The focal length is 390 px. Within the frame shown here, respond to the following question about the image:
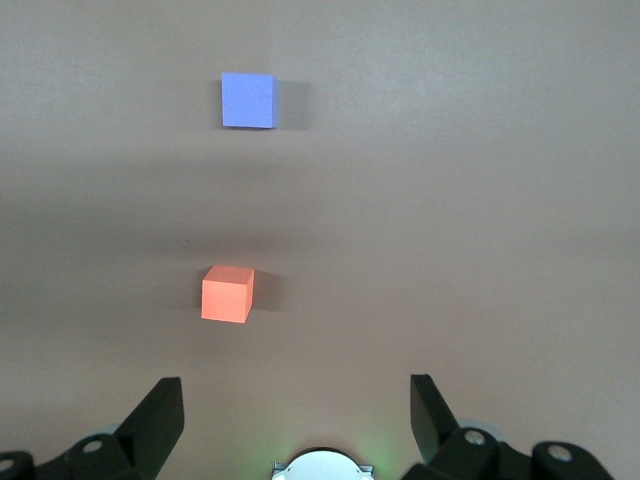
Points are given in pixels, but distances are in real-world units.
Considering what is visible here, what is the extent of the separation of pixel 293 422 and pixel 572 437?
1.627 feet

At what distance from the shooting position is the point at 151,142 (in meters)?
0.524

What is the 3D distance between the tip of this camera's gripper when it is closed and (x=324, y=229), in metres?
0.406

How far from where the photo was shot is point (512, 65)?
49.4 centimetres

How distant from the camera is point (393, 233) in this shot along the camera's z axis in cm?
56.5

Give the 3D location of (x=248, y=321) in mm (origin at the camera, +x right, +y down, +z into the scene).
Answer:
(-116, 126, 608)

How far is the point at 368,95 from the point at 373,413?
20.20 inches

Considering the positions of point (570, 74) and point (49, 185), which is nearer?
point (570, 74)

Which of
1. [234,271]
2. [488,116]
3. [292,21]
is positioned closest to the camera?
[292,21]

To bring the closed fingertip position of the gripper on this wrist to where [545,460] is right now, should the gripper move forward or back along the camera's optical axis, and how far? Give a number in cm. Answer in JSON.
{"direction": "back", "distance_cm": 7.1}

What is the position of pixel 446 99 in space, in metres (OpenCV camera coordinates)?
(0.163, -0.187, 0.508)

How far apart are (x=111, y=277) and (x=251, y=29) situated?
0.409 m

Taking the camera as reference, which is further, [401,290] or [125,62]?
[401,290]

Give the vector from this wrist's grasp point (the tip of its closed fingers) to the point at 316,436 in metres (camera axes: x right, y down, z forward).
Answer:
(0.000, 0.284, 0.515)

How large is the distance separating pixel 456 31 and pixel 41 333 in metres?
0.755

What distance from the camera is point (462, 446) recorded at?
0.330 ft

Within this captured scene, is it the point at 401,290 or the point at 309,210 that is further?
the point at 401,290

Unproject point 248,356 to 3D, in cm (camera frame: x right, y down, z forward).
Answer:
(-12.0, 18.7, 62.8)

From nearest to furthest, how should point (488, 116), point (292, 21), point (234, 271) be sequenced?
point (292, 21)
point (488, 116)
point (234, 271)

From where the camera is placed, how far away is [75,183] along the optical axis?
0.541 metres

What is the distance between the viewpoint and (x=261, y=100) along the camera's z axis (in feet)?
1.491

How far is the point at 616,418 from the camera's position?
0.667m

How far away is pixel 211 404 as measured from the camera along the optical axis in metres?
0.658

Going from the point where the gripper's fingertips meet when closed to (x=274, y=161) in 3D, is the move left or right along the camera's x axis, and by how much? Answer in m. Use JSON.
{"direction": "left", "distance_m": 0.055}

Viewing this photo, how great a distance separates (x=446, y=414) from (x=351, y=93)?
0.459 metres

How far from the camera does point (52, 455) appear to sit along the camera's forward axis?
690mm

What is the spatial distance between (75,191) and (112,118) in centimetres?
12.0
